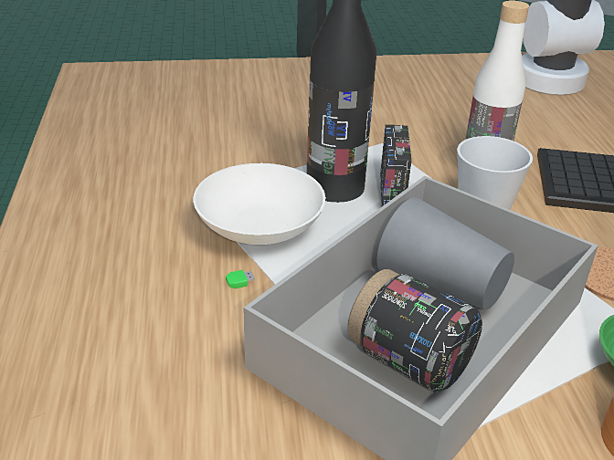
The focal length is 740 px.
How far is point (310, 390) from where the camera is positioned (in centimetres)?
64.0

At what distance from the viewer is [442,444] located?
1.880 feet

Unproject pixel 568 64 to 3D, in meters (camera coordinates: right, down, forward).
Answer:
(0.421, -0.267, 1.207)

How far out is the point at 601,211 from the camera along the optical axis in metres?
0.935

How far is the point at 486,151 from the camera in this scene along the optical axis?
924mm

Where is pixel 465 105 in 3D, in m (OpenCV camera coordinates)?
(0.249, -0.196, 1.174)

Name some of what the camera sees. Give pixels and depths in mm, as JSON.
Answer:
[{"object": "jar", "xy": [415, 329], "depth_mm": 637}, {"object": "box", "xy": [395, 162], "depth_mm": 875}, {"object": "bowl", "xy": [259, 203], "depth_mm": 915}]

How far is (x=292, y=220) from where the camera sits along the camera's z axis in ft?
2.910

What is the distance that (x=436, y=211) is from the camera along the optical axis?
764 millimetres

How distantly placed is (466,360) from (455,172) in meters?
0.384

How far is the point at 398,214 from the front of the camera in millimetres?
756

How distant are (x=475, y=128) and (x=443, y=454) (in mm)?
477

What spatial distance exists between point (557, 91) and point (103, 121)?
71.8 centimetres

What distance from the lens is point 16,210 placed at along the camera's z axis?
0.899 meters

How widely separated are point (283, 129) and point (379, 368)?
19.52 inches

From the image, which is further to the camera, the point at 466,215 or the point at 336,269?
the point at 466,215

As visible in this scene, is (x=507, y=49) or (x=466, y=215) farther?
(x=507, y=49)

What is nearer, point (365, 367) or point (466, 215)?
point (365, 367)
